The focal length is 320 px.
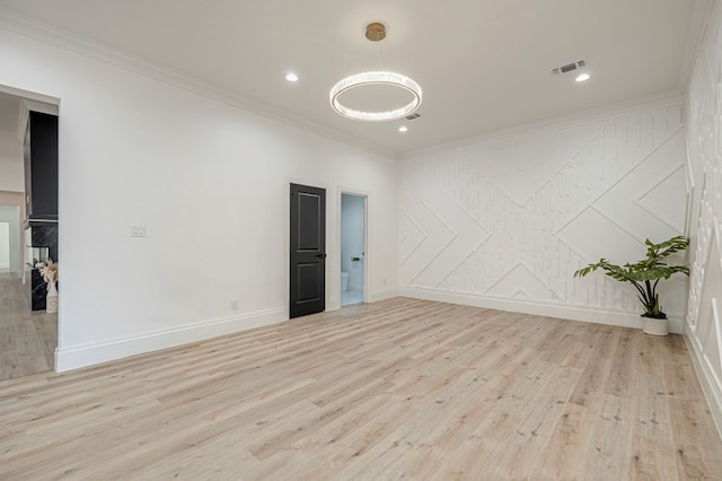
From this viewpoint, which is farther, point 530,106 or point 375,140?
point 375,140

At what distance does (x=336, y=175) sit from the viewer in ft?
18.9

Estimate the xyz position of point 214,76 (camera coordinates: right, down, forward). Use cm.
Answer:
(-177, -199, 383)

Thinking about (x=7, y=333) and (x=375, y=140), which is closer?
(x=7, y=333)

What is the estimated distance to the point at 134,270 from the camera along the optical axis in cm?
344

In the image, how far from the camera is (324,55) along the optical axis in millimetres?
3385

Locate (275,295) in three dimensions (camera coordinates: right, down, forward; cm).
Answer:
(-129, 83, 480)

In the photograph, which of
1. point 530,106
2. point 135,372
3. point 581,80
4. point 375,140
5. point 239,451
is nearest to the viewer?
point 239,451

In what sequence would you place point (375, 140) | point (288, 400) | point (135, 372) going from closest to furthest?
point (288, 400)
point (135, 372)
point (375, 140)

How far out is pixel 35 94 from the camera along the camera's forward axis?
2922 mm

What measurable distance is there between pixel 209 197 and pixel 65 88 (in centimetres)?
162

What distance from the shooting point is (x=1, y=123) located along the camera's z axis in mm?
5082

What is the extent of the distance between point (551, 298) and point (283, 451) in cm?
490

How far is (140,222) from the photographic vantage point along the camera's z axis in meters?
3.48

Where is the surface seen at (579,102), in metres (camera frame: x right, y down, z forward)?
(3.13, -1.98, 4.54)

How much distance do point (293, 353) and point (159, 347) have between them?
1.55m

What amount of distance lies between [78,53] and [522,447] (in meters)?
4.98

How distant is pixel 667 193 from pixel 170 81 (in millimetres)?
6543

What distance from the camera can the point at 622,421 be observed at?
2135 mm

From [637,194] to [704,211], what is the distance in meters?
1.64

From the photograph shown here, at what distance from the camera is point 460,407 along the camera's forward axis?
233 centimetres

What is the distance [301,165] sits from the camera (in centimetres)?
518
